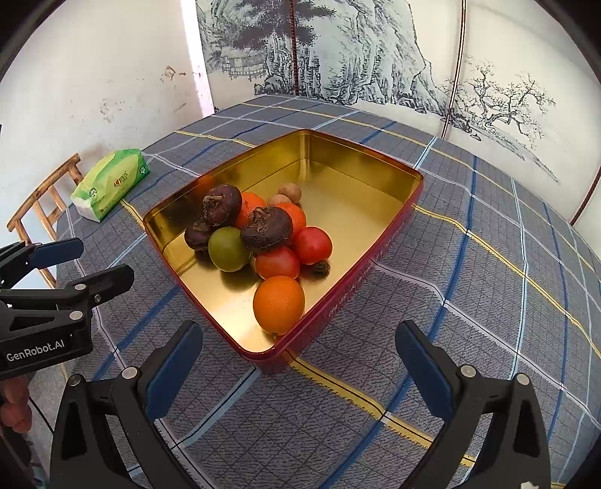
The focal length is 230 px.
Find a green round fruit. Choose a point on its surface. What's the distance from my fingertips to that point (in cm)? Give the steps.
Where the fingertips would meet: pixel (300, 319), depth ≈ 12.9 cm
Green round fruit: pixel (228, 249), depth ≈ 17.9 cm
Ahead = object depth - fingertip depth = 17.9 - 12.9 = 5.0 cm
Right of the fingertips ≈ -5.7 cm
Down from the fingertips ≈ -4.1 cm
Distance = sqrt(ahead^2 + right^2 + down^2) = sqrt(5.0^2 + (-5.7)^2 + (-4.1)^2) = 8.6 cm
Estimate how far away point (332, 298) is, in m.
0.131
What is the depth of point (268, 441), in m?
0.108
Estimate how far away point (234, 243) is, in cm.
18.0
